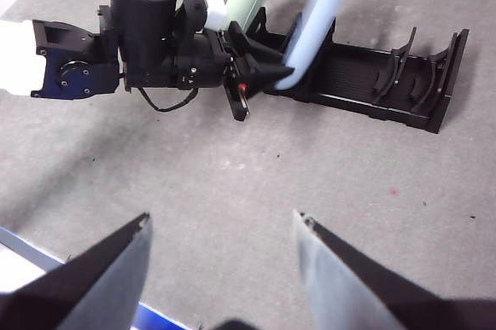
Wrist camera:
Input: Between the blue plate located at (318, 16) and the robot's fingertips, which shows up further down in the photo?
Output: In the photo, the robot's fingertips appear further down.
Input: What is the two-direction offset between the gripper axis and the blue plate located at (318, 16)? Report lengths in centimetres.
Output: Shift 10.3 cm right and 5.3 cm up.
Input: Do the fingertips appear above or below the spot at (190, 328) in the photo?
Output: In the photo, the fingertips are above the spot at (190, 328).
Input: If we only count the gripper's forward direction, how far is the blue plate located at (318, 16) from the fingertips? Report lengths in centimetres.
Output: Approximately 35.6 cm.
